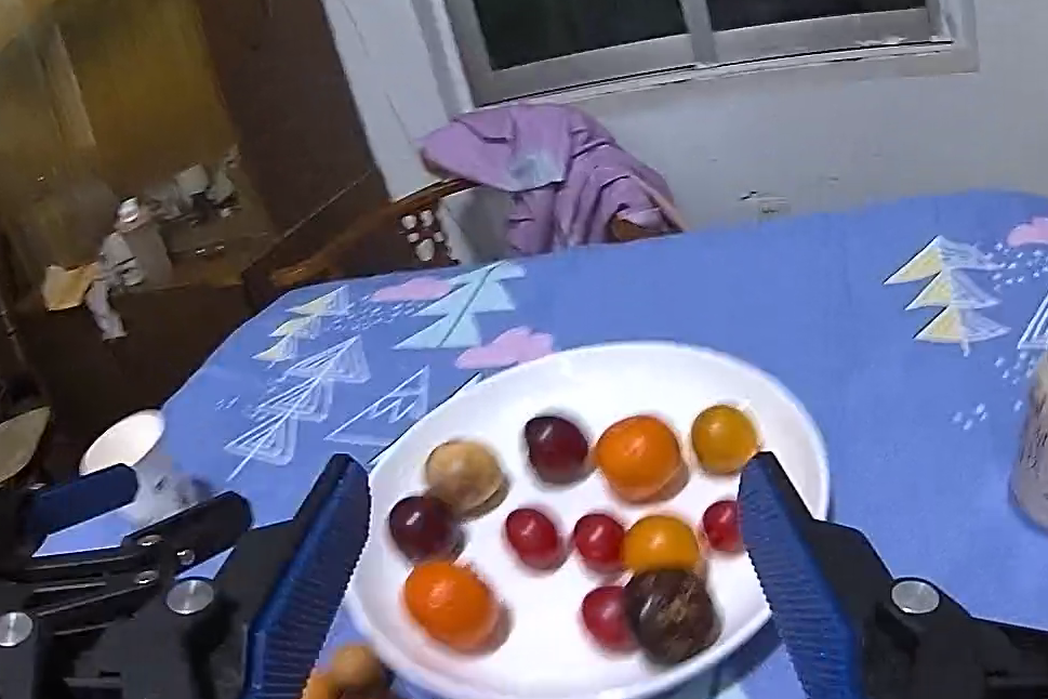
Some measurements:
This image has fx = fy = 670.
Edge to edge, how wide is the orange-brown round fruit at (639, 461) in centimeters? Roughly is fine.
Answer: 4 cm.
